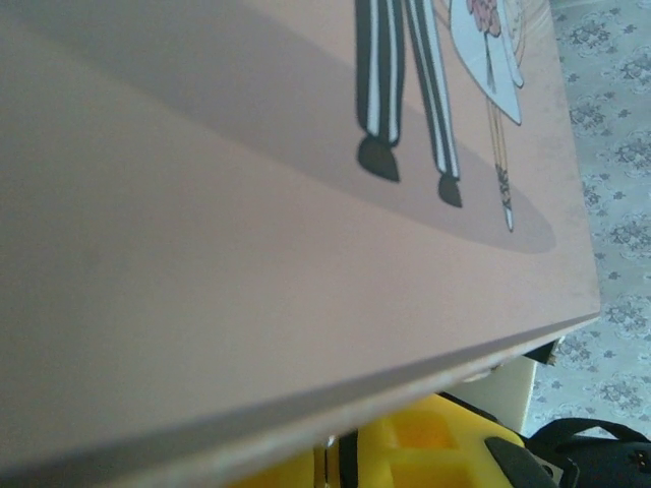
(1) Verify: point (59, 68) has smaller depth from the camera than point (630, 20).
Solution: Yes.
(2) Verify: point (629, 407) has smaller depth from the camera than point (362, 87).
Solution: No.
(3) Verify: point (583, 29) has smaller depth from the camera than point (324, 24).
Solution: No.
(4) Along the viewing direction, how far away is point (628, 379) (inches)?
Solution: 22.5
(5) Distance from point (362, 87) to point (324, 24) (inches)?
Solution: 0.5
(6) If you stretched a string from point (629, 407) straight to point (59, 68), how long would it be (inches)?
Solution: 29.7
